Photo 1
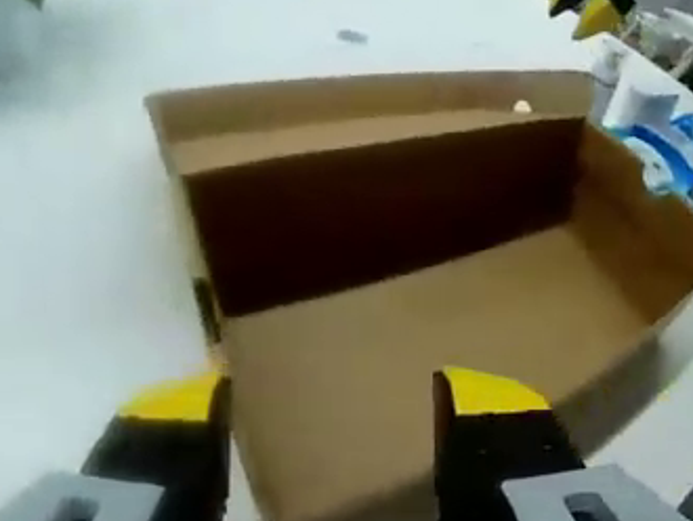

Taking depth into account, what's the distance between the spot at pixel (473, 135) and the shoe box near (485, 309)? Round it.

Estimated: 4 inches.

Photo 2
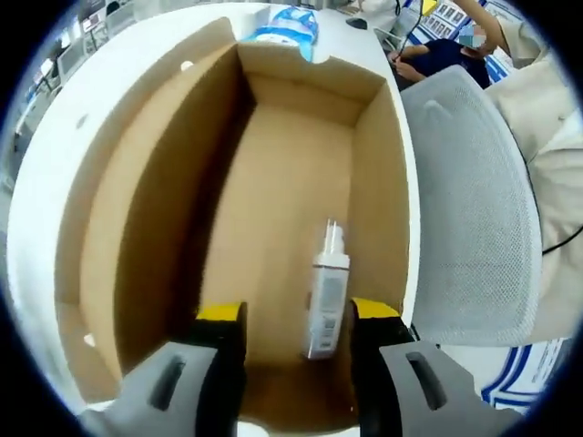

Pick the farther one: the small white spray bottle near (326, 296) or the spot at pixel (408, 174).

The small white spray bottle near (326, 296) is deeper.

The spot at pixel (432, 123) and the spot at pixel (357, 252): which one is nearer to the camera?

Going with the spot at pixel (357, 252).

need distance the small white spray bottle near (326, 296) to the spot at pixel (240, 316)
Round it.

Around 3 inches.

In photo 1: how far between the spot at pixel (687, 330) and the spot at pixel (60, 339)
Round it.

About 17 inches.

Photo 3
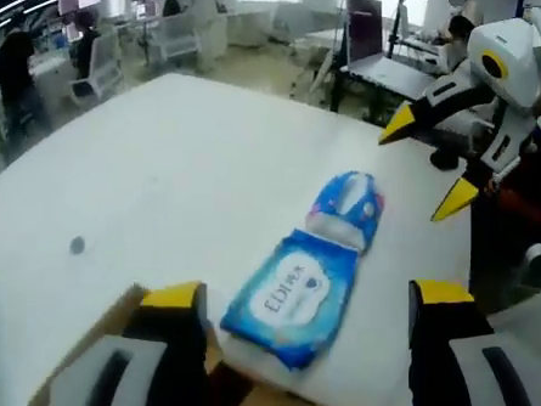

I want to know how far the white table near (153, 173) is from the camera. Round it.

20 inches or so.

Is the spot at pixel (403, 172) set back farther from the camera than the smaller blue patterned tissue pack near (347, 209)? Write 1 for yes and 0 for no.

1

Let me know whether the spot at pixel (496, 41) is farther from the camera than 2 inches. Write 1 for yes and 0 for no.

1

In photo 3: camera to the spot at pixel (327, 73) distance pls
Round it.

I'd say 80 inches.

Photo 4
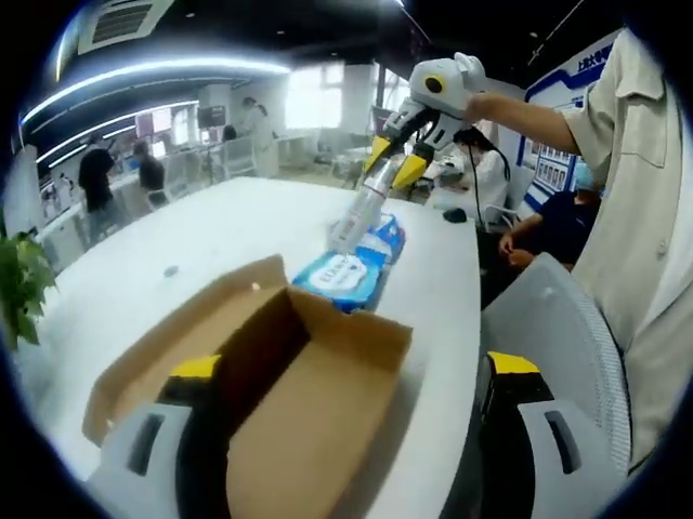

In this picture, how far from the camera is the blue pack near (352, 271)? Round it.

Looks like 15 inches.

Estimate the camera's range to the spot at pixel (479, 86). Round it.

7 inches or so.

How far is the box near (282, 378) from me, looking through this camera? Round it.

The depth is 9 inches.

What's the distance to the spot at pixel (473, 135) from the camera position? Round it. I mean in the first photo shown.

Approximately 10 inches.

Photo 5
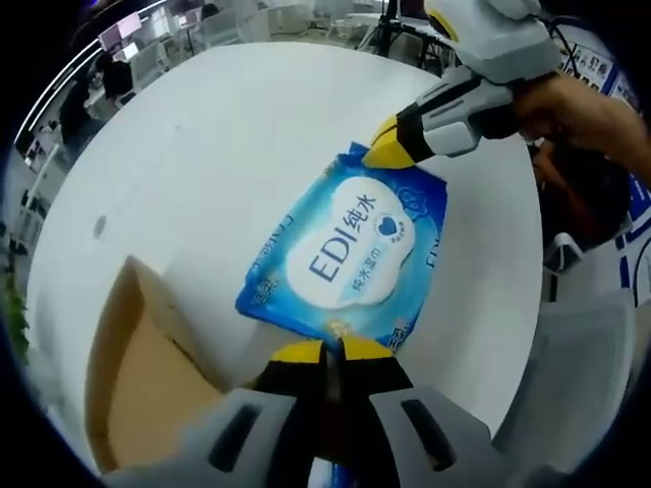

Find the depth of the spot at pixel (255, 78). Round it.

Estimated at 13 inches.

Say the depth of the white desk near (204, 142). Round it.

The camera is 9 inches from the white desk near (204, 142).

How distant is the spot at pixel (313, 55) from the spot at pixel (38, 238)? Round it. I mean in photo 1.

Around 14 inches.

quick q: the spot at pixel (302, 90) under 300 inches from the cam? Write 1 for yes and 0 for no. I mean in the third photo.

1

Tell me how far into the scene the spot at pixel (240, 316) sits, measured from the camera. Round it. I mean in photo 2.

About 3 inches.

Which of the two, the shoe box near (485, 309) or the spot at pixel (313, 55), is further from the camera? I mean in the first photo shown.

It's the spot at pixel (313, 55).

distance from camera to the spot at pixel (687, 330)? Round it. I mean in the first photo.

I'd say 11 inches.

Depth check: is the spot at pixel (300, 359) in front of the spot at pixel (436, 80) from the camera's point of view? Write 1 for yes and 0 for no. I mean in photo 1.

1

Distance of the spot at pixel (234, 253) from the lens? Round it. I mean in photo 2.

It's about 6 inches away.

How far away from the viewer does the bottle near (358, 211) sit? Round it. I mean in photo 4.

Roughly 10 inches.

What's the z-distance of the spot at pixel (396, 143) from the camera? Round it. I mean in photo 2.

About 5 inches from the camera.

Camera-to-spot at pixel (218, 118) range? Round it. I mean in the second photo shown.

Its depth is about 6 inches.

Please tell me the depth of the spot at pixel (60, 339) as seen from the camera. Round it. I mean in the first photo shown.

I'd estimate 8 inches.

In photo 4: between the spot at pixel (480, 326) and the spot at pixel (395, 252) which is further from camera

The spot at pixel (395, 252).

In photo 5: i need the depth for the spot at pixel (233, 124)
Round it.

It's 10 inches away.

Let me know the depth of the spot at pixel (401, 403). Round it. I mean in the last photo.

It's 2 inches away.

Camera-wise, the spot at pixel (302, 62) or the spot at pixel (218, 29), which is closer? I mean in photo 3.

The spot at pixel (302, 62), by the look of it.

